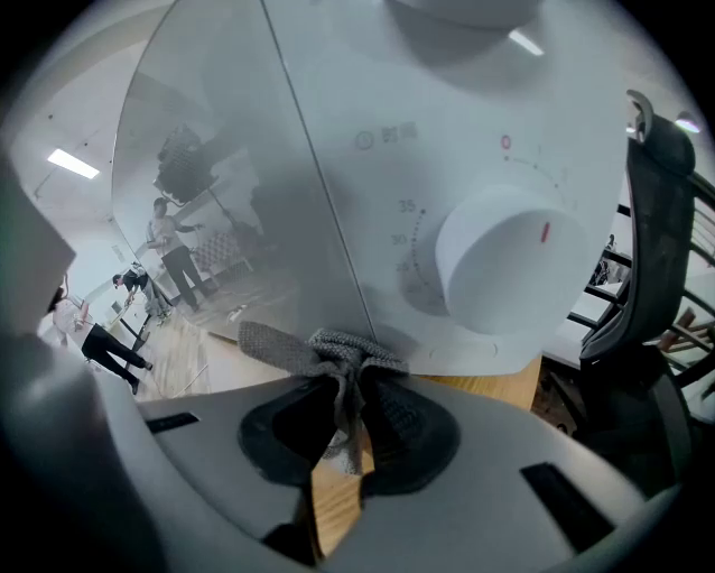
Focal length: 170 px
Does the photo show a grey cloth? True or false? true
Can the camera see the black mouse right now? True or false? false
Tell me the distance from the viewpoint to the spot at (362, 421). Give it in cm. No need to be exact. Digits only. 10
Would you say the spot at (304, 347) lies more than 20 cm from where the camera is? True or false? false
